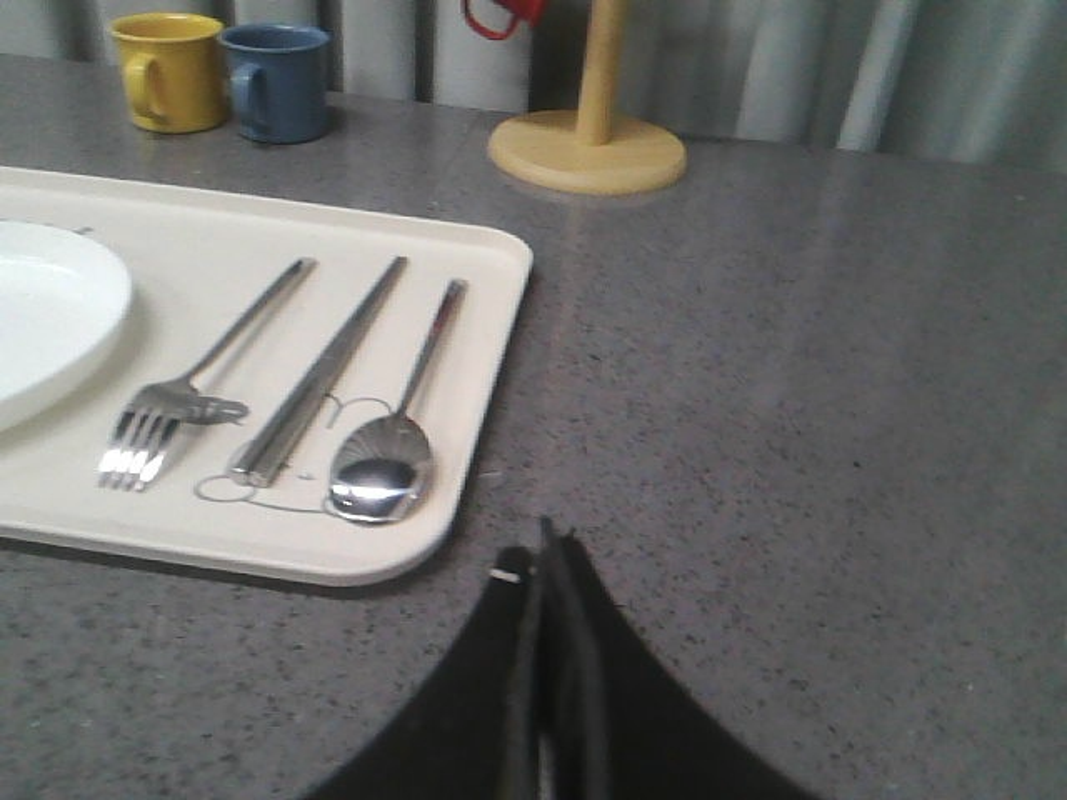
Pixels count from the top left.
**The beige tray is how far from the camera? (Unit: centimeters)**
44.1

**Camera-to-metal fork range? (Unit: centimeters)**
31.0

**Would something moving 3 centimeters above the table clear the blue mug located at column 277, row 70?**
no

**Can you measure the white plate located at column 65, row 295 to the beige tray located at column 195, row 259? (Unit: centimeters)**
6.9

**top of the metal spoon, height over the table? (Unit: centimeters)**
1.6

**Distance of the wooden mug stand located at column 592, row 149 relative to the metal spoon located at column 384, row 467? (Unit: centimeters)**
37.6

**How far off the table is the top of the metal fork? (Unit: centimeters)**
1.7

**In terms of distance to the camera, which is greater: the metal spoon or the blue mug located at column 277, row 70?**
blue mug

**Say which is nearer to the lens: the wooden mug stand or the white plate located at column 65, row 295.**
white plate

